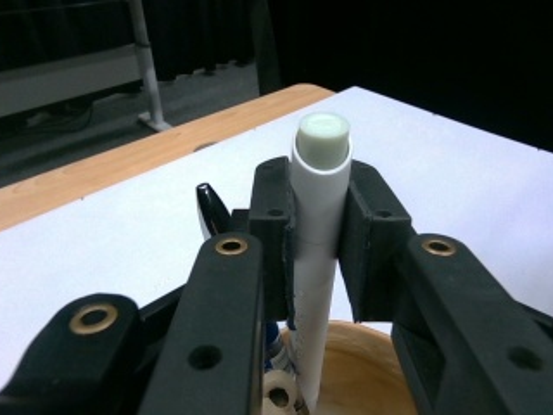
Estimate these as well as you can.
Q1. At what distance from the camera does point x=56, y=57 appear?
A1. 172.9 centimetres

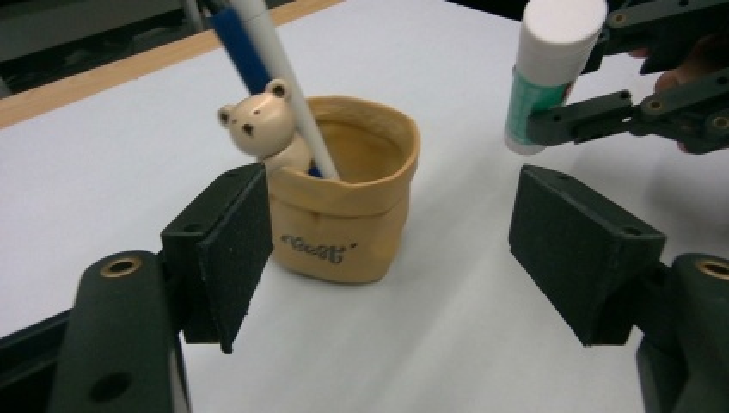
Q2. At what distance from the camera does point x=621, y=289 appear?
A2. 7.7 centimetres

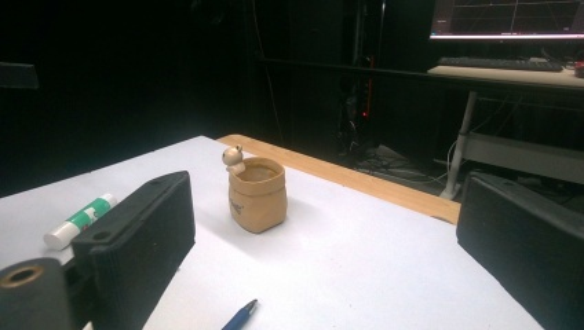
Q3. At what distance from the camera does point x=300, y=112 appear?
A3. 160.1 centimetres

